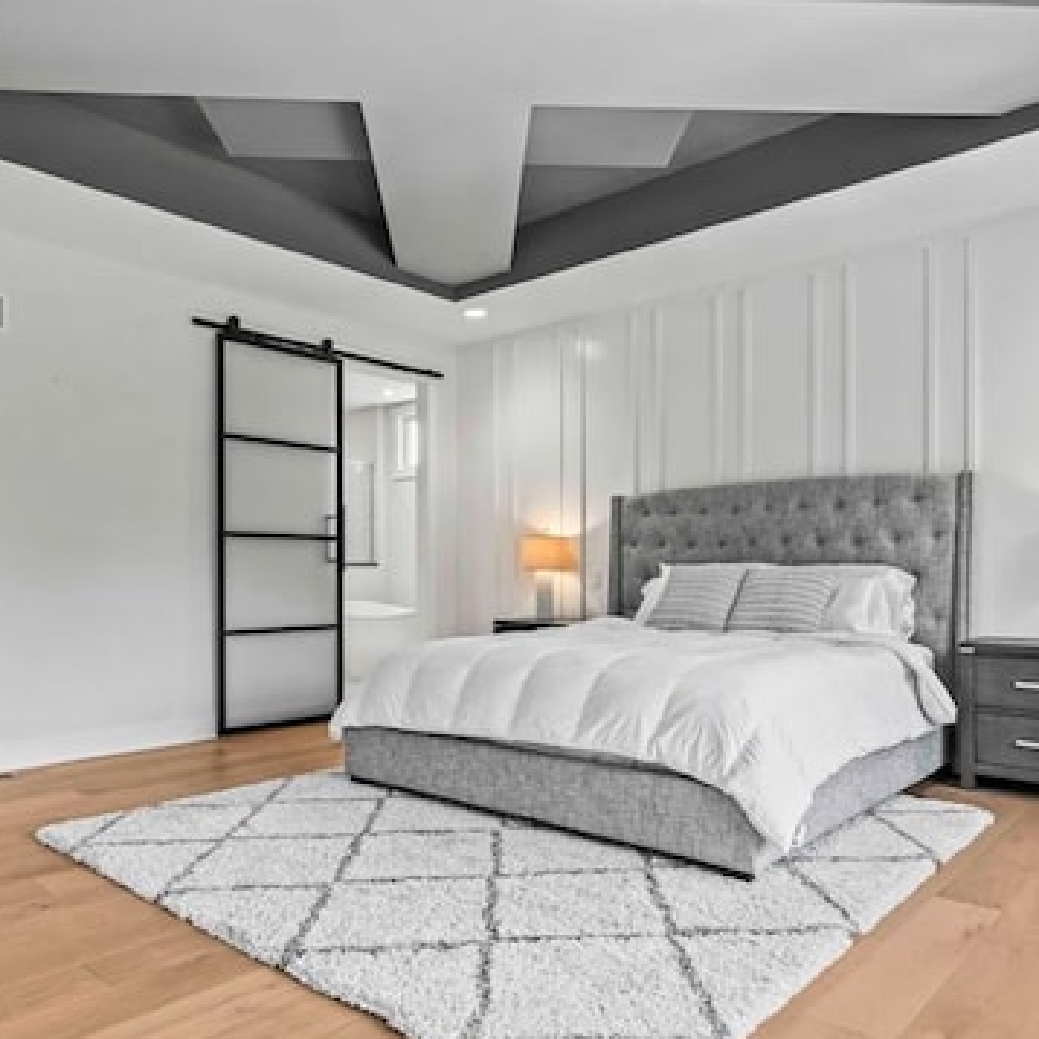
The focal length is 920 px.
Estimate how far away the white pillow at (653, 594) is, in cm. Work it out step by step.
Edges: (664, 564), (638, 623)
Physical size: about 33.6 cm
Size in the image = sqrt((664 - 638)^2 + (623 - 564)^2) = 64 px
Distance from the camera = focal length * physical size / size in the image = 920 * 33.6 / 64 = 483.0 cm
